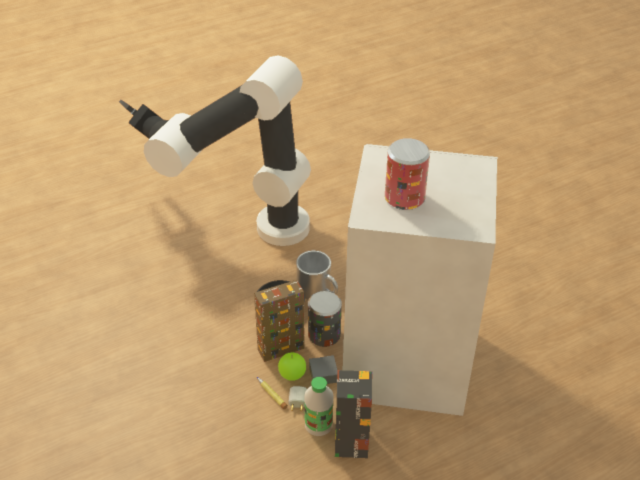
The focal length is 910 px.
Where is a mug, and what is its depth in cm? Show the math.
Location: (315, 267)
Opposite edges: (297, 277), (330, 270)
Span in pixels = √((330 - 297)² + (277 - 270)²) = 34 px
True span ≈ 7.7 cm
Depth = focal length · true span / span in pixels = 910 · 7.7 / 34 = 206.1 cm
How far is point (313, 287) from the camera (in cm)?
210.1
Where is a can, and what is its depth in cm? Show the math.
Location: (324, 318)
Opposite edges: (325, 291), (325, 346)
Span in pixels = 346 - 291 = 55 px
True span ≈ 12.5 cm
Depth = focal length · true span / span in pixels = 910 · 12.5 / 55 = 206.8 cm
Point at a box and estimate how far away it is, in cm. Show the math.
Location: (353, 413)
Opposite edges: (336, 413), (370, 414)
Span in pixels = √((370 - 336)² + (414 - 413)²) = 34 px
True span ≈ 6.4 cm
Depth = focal length · true span / span in pixels = 910 · 6.4 / 34 = 171.3 cm
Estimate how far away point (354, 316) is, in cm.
173.6
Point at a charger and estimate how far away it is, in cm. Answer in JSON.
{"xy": [297, 397], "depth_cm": 188.8}
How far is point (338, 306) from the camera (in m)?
1.97
